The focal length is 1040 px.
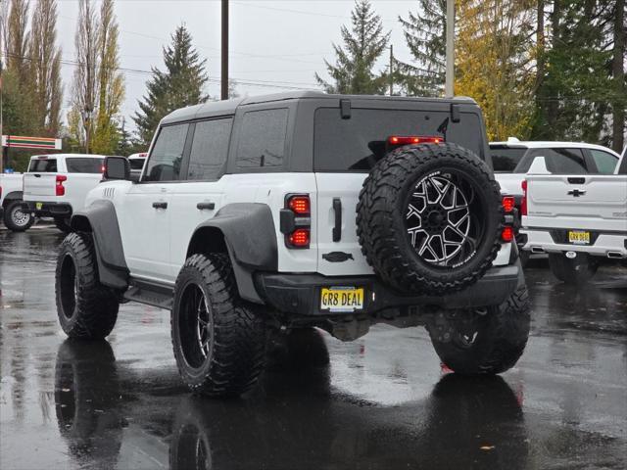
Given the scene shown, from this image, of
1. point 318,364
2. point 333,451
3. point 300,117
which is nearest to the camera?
point 333,451

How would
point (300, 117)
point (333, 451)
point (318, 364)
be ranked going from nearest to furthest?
point (333, 451) → point (300, 117) → point (318, 364)

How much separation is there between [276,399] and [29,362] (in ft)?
7.68

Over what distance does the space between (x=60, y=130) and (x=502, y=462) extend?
65.4 m

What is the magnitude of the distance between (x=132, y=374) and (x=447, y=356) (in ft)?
7.81

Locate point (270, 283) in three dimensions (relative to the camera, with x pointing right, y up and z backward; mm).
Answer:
(-265, -302, -6461)

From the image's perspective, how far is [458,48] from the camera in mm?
36156

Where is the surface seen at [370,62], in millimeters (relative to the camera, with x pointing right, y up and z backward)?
(3930, 11857, -71250)

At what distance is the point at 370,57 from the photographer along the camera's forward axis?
235ft

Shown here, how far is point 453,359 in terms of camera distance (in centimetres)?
787

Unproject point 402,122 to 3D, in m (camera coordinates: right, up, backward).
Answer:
(0.60, 0.76, -7.08)

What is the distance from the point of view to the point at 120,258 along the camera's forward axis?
886 centimetres

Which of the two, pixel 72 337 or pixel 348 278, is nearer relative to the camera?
pixel 348 278

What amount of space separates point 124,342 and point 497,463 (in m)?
4.64

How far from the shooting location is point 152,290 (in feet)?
28.0

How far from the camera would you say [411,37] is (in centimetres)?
5938

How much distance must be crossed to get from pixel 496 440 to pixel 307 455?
1.14m

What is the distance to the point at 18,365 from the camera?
809 centimetres

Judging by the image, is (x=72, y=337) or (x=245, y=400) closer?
(x=245, y=400)

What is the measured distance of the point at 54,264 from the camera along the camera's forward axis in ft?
56.0

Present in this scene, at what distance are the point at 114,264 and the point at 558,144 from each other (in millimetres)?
8721

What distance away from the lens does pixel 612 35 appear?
138ft
